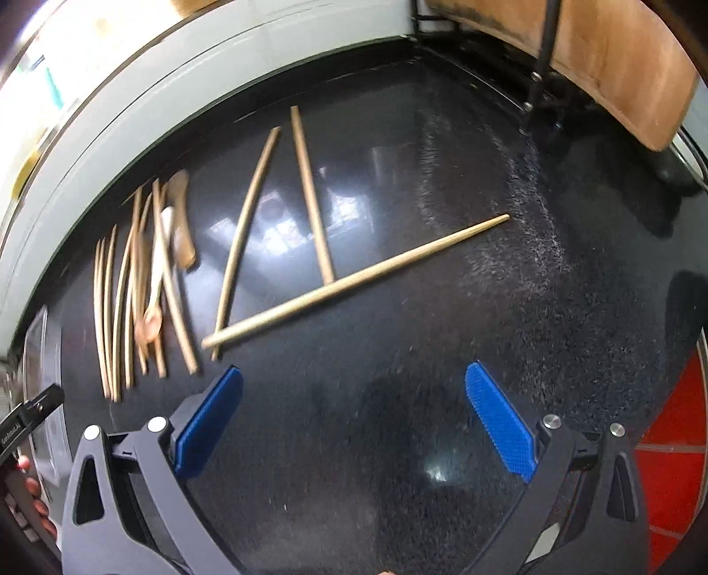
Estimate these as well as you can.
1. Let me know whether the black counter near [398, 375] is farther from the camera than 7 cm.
Yes.
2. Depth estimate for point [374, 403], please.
Roughly 13.8 cm.
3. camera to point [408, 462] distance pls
Roughly 12.3 cm.
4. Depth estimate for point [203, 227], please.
Estimated at 20.8 cm.
